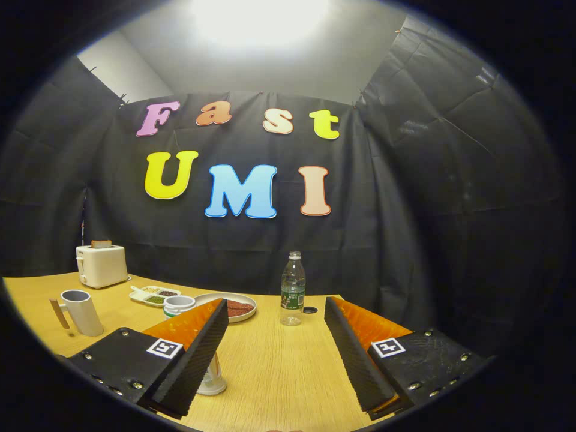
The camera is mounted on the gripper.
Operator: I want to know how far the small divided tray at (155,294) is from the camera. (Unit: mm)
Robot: About 493 mm from the camera.
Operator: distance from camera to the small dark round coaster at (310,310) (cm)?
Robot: 53.6 cm from the camera.
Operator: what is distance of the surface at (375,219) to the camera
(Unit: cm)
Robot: About 88.5 cm from the camera.
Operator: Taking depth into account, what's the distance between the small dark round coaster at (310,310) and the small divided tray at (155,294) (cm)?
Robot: It's about 51.4 cm.
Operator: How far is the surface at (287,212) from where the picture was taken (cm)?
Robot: It's about 94.0 cm away.
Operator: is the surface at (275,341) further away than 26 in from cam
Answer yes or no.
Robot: no
